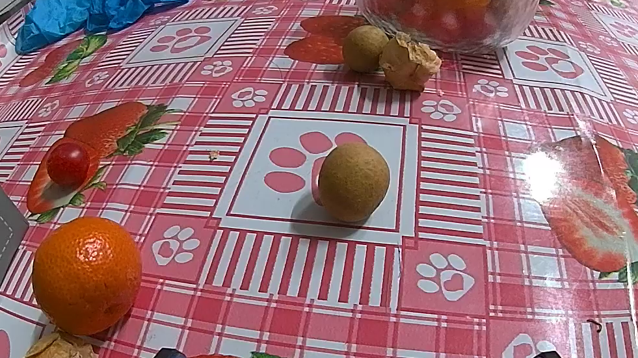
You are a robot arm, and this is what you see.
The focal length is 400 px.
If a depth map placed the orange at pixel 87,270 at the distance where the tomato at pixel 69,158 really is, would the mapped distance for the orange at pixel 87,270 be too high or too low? too high
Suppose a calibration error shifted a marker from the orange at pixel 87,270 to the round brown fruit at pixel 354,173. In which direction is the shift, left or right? right
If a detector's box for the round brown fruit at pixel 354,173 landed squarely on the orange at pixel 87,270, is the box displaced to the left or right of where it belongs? left
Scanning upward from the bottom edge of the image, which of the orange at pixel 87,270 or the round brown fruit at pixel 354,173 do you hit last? the round brown fruit
